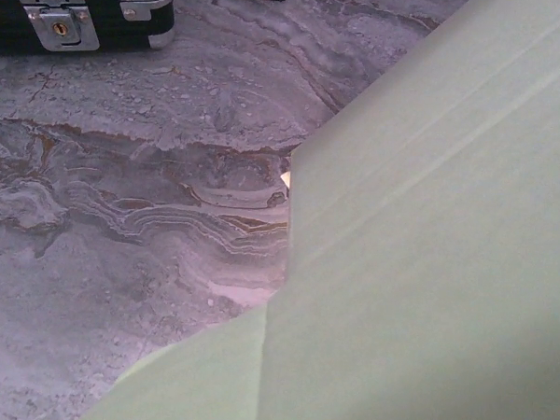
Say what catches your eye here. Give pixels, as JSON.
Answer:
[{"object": "paper box", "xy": [424, 264]}]

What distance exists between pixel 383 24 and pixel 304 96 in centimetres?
9.4

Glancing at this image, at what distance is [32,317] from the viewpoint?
13.8 centimetres

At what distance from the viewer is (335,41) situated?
23.5 centimetres

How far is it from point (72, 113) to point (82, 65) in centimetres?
3.4

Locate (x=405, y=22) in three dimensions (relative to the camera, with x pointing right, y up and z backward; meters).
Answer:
(0.088, 0.131, -0.255)

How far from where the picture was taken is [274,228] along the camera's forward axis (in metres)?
0.17

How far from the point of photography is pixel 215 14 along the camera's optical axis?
0.23 metres

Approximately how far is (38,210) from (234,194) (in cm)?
8.5

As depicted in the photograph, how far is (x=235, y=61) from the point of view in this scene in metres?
0.21

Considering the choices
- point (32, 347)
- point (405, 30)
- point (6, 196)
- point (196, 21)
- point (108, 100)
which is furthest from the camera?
point (405, 30)

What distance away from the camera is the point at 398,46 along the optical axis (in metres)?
0.24

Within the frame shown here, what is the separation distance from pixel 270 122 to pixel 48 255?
0.398ft

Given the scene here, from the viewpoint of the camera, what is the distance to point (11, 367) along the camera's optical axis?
0.13m

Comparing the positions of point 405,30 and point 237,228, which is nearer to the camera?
point 237,228

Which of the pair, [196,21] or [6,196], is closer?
[6,196]

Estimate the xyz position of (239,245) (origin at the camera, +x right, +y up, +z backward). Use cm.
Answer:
(-1.8, -1.6, -16.3)

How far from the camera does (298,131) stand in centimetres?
19.7
